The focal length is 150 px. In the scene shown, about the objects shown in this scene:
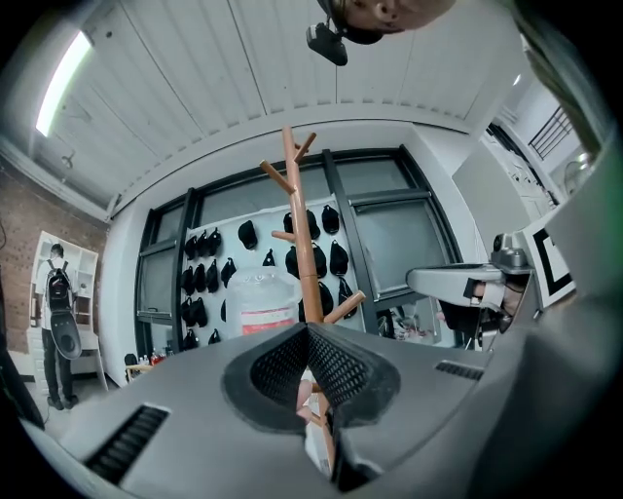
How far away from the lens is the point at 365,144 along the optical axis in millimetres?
1318

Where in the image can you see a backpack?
(56, 292)

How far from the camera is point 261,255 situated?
119.4cm

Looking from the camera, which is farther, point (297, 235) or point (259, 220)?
point (259, 220)

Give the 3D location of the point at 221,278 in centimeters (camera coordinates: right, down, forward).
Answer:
(-75.3, 25.4, 115.3)

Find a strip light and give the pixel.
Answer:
(62, 84)

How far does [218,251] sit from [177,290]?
57.3 centimetres

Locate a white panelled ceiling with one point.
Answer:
[242, 77]

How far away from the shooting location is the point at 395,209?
1162 millimetres

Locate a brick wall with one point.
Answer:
(19, 243)

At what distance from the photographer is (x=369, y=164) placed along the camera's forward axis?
144.4cm

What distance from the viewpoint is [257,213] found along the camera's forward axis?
1319 mm

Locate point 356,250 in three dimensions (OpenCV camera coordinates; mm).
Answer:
(347, 14, 1021)

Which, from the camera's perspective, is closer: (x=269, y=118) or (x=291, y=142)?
(x=291, y=142)

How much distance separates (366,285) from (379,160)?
1.434 m

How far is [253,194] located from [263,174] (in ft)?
0.842

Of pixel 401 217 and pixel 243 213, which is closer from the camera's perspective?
pixel 401 217

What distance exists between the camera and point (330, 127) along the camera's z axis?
1129 mm

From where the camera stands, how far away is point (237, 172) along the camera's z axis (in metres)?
1.466

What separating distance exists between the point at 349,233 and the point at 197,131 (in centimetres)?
186.8

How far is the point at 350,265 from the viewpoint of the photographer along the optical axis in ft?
3.561
